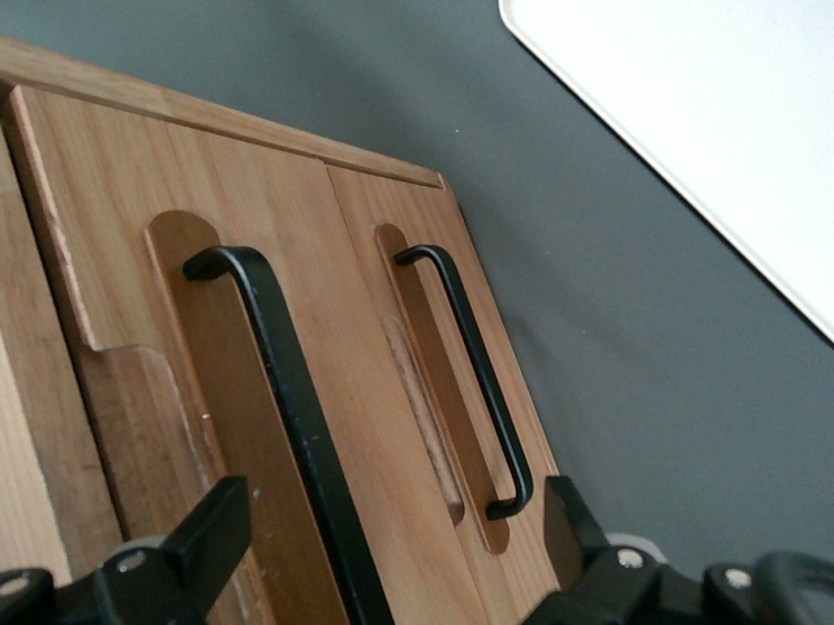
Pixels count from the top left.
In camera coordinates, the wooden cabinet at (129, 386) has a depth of 156 mm.
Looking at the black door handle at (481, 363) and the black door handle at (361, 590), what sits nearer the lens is the black door handle at (361, 590).
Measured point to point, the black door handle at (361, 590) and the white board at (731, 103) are 359 mm apart.
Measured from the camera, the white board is 326 mm away.
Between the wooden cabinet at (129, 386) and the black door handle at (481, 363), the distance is 188 mm.
